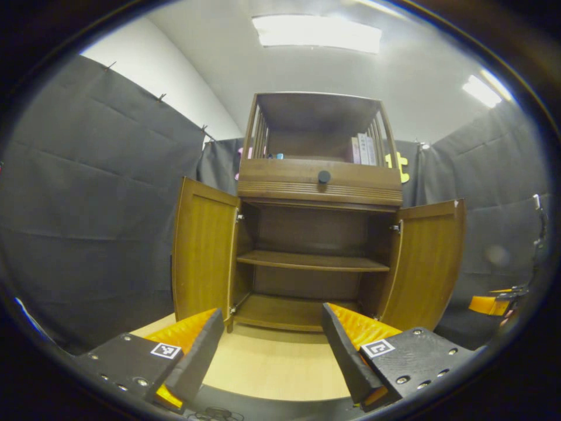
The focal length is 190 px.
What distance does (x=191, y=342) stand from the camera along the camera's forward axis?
0.245 feet

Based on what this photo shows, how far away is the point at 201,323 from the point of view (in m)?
0.10

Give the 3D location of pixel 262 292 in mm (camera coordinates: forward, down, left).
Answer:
(713, 388, 69)

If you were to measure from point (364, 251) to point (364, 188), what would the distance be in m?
0.38

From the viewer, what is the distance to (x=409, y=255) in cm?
38.2

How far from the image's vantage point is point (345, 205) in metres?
0.47

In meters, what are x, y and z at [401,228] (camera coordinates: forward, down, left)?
(0.433, 0.053, -0.331)

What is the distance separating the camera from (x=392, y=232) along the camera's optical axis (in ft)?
1.59

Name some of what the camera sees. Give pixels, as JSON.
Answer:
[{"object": "shoe cabinet", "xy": [318, 234]}]

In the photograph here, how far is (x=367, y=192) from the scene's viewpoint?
1.542 ft

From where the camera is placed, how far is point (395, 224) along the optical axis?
0.47 meters

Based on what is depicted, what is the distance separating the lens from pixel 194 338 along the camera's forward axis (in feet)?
0.26
